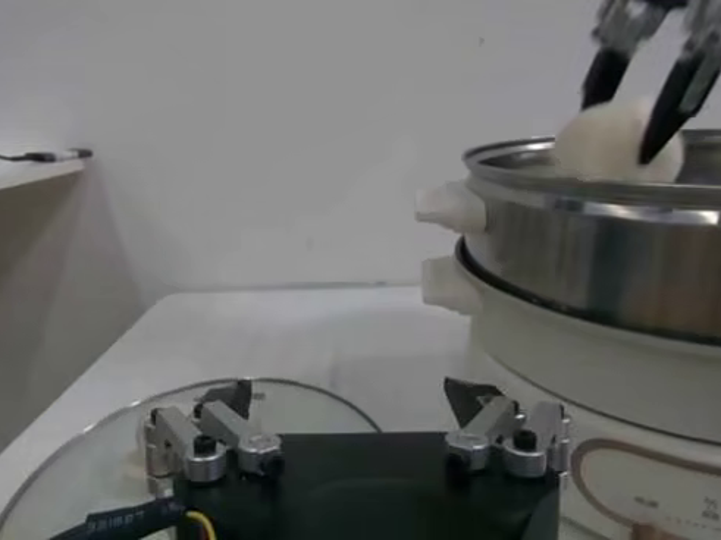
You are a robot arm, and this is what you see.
Q: Report the point-to-point distance between point (260, 279) and point (685, 486). (Unit: inches)
A: 22.7 inches.
Q: Give me the direct distance from point (576, 423) to point (259, 297). (Unit: inches)
A: 19.5 inches.
Q: In this picture, how far from the camera is point (504, 300), in inches?
A: 11.9 inches.
Q: Please compute the straight-line distance between point (504, 300) and point (693, 223). (Unit: inches)
A: 4.2 inches.
Q: what depth is point (259, 297) at
(Unit: inches)
A: 27.5 inches.
